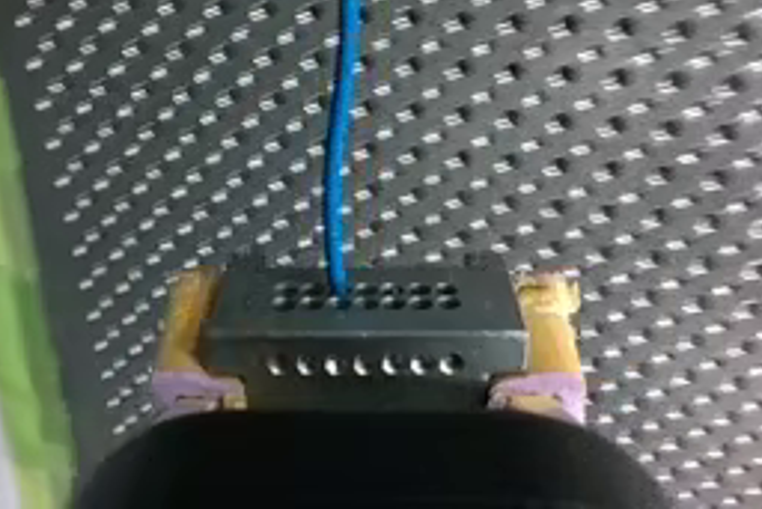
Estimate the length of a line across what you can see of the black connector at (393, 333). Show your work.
Real span ~ 4.1 cm
Edge pixels: (200, 333), (525, 333)
Span in the image = 525 - 200 = 325 px
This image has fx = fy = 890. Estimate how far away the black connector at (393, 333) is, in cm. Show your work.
Distance from the camera = focal length * real span / span in the image = 890 * 4.1 / 325 = 11.2 cm
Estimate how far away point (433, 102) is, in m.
0.364
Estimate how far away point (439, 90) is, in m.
0.363
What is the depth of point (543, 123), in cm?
35.7
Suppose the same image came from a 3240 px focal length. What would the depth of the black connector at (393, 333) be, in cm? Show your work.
Distance from the camera = focal length * real span / span in the image = 3240 * 4.1 / 325 = 40.9 cm
